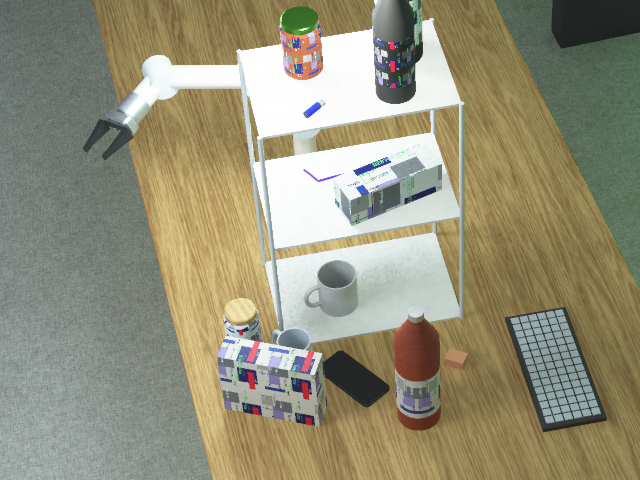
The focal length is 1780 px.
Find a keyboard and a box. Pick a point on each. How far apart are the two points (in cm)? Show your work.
Keyboard: pixel (555, 369), depth ≈ 361.6 cm
Box: pixel (388, 183), depth ≈ 349.8 cm
Gap across the image ≈ 50.8 cm
Depth gap = 361.6 - 349.8 = 11.8 cm
Straight-line distance = sqrt(gap across the image^2 + depth gap^2) = sqrt(50.8^2 + 11.8^2) = 52.2 cm
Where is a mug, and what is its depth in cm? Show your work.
Pixel: (335, 289)
Edges: (325, 313), (347, 262)
Span in pixels = sqrt((347 - 325)^2 + (313 - 262)^2) = 56 px
True span ≈ 11.8 cm
Distance = focal length * true span / span in pixels = 1780 * 11.8 / 56 = 375.1 cm
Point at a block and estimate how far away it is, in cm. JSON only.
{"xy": [456, 359], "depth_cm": 364.4}
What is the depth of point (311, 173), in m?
3.636
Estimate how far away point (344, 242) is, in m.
3.919
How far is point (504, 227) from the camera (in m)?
3.922
